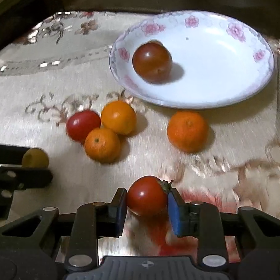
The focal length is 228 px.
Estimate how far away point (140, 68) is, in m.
0.225
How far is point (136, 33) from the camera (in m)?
0.272
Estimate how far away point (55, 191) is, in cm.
19.0
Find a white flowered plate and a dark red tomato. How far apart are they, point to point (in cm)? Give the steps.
White flowered plate: at (240, 75), depth ~ 23.2 cm
Dark red tomato: at (152, 62), depth ~ 21.8 cm
Difference across the image ~ 9.7 cm
Depth difference = 23.2 - 21.8 = 1.4 cm
Distance = sqrt(difference across the image**2 + depth difference**2) = sqrt(9.7**2 + 1.4**2) = 9.8 cm
